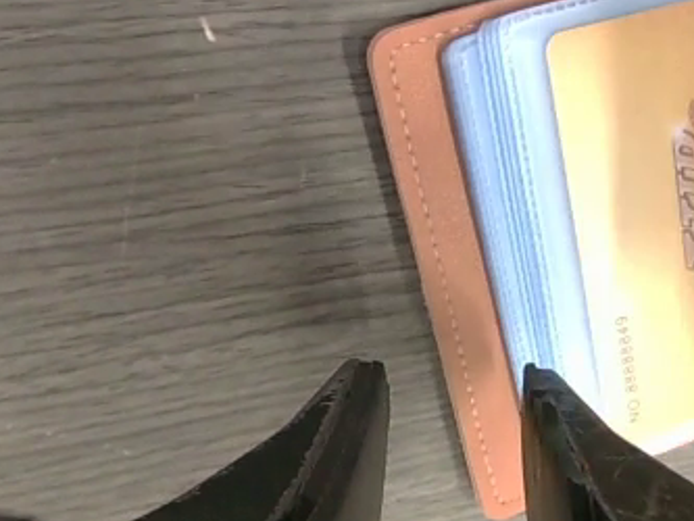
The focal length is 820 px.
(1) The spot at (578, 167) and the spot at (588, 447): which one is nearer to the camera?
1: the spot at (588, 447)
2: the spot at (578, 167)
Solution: 1
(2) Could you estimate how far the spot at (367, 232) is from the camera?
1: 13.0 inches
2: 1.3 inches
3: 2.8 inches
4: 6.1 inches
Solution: 4
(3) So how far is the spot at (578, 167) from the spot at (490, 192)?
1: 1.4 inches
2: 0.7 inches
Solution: 2
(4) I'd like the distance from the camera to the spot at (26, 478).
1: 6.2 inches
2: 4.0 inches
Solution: 1
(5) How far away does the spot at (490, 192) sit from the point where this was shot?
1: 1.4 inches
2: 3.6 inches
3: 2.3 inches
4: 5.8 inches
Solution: 4
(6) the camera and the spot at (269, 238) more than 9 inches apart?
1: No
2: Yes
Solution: 1
